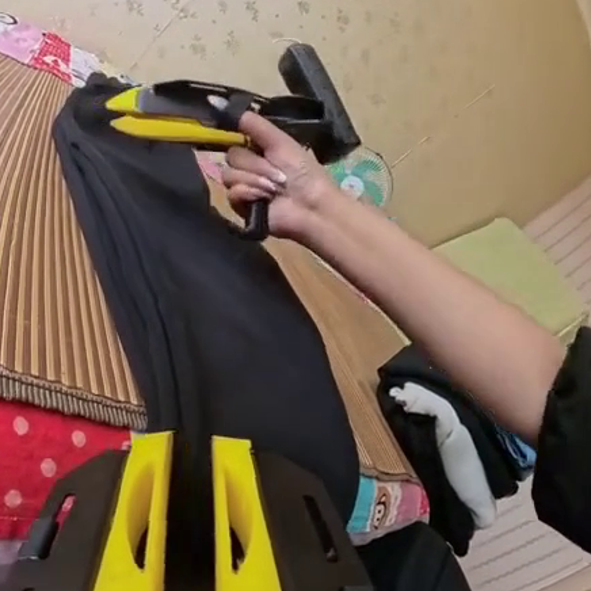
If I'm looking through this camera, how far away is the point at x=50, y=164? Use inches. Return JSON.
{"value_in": 13.5}
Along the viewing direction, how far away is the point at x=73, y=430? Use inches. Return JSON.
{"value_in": 5.6}
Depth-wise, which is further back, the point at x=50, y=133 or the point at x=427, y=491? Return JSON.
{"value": "point at x=427, y=491"}
